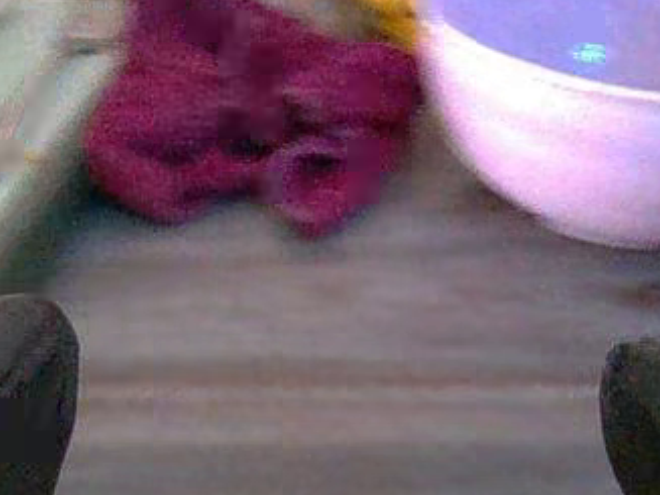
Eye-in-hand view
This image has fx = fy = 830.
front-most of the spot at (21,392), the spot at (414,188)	The spot at (21,392)
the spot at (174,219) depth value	9.7 inches
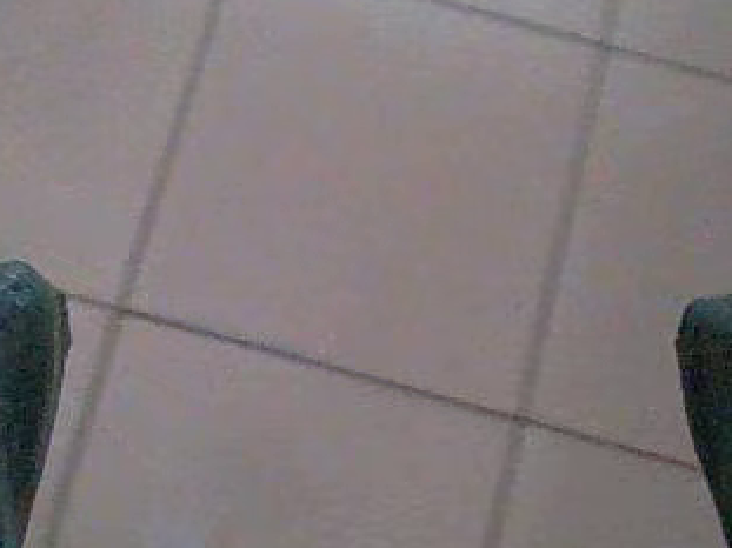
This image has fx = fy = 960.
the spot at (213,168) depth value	27.6 inches
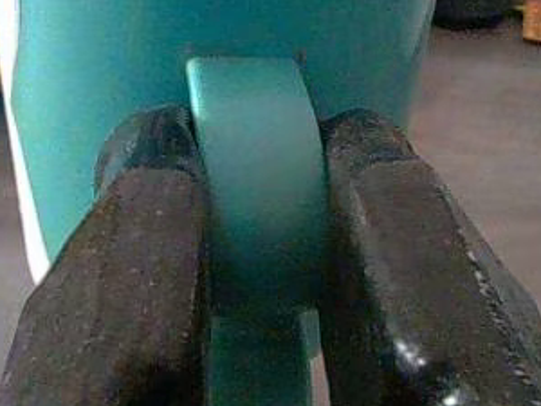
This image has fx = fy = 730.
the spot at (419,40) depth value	4.7 inches
